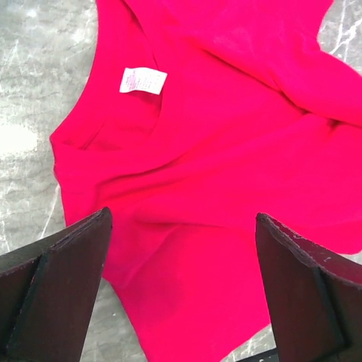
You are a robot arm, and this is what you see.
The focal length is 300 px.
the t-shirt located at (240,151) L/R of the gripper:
Right
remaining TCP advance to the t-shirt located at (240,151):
15cm
